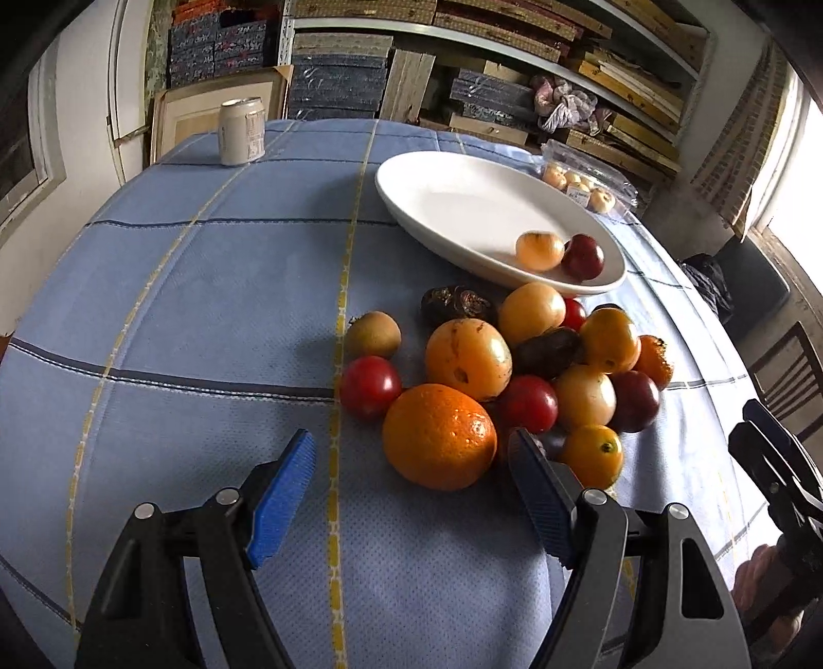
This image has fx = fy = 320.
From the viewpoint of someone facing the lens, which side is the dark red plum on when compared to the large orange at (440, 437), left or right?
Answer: left
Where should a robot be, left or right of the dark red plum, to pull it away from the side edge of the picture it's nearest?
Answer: left
